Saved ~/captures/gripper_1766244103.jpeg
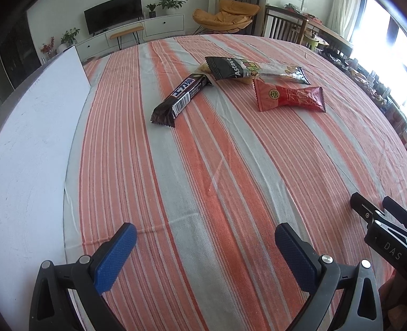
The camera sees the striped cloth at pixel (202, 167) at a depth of 0.145 m.
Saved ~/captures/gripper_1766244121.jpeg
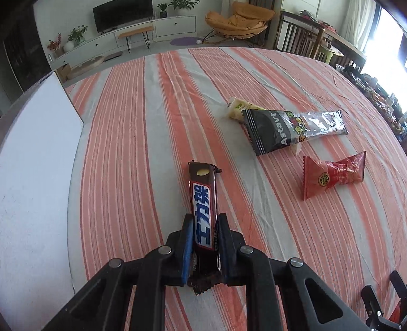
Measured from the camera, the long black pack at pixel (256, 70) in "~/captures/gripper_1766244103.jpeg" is 0.202 m away.
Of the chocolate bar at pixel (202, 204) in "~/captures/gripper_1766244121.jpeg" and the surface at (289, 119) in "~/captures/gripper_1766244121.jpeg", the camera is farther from the surface at (289, 119) in "~/captures/gripper_1766244121.jpeg".
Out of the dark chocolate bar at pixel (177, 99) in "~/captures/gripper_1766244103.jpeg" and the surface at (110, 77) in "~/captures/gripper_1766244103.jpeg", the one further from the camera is the surface at (110, 77) in "~/captures/gripper_1766244103.jpeg".
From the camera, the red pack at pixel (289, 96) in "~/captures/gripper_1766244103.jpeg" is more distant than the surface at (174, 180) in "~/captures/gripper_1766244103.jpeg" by 0.042 m.
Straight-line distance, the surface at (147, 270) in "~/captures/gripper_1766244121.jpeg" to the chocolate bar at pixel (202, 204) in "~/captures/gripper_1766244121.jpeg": 0.065 m.
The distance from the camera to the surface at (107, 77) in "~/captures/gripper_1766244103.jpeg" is 0.250 m.
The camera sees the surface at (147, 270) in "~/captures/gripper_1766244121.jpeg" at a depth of 0.056 m.
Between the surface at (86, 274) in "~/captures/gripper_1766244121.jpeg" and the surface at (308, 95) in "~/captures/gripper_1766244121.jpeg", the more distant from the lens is the surface at (308, 95) in "~/captures/gripper_1766244121.jpeg".
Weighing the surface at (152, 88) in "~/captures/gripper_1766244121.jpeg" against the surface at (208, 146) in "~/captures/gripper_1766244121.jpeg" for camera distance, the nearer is the surface at (208, 146) in "~/captures/gripper_1766244121.jpeg".
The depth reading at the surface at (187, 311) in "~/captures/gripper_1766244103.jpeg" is 0.082 m.
